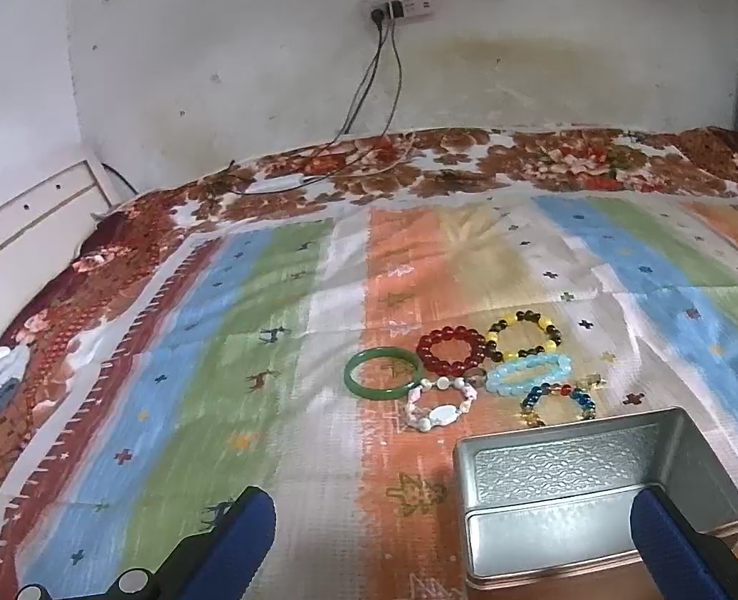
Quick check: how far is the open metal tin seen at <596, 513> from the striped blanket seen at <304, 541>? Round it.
0.18 meters
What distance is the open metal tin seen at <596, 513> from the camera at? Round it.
0.21 meters
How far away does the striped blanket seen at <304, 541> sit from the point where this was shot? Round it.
0.24 meters
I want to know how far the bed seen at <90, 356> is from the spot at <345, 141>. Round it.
0.84 meters
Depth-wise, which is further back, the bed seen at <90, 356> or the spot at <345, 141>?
the spot at <345, 141>
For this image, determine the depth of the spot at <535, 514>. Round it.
0.22 meters
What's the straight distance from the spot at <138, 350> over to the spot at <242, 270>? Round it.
0.21 meters
